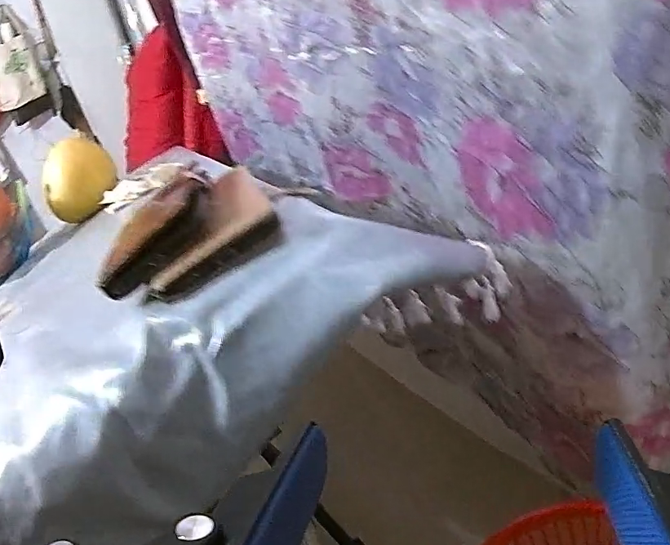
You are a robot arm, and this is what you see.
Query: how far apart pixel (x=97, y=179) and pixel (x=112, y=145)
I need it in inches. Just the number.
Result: 81.5
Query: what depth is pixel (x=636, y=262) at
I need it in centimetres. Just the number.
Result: 26.0
